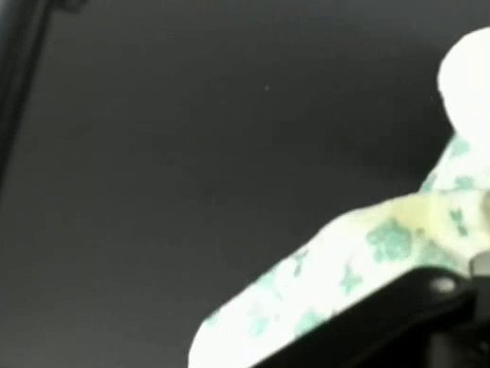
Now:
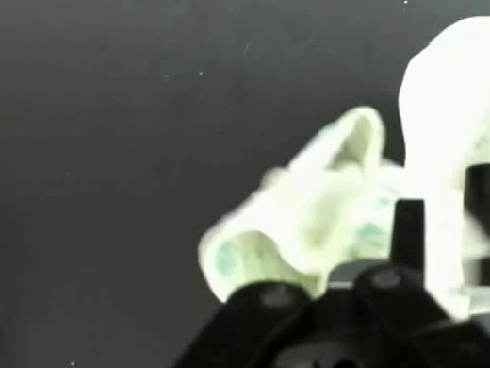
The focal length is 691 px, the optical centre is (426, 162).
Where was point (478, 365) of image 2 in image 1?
on the gripper
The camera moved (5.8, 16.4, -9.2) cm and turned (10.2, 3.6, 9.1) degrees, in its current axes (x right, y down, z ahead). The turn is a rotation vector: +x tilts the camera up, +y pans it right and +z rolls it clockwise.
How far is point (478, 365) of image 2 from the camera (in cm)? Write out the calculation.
Match in image 1: it moves with the camera, so can't triangulate
Depth by eye ~ 9.2 cm
